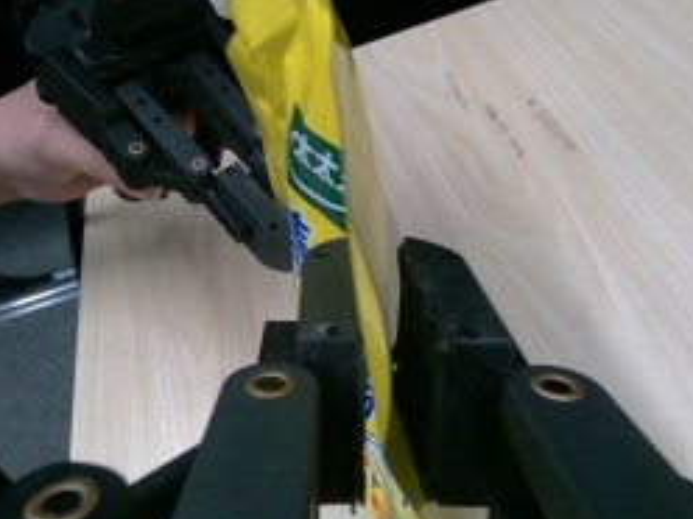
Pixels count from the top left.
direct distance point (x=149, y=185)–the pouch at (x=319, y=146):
12.8 cm
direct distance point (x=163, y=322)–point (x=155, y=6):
16.3 cm
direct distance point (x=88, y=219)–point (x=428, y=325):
36.1 cm
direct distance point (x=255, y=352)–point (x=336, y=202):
19.8 cm
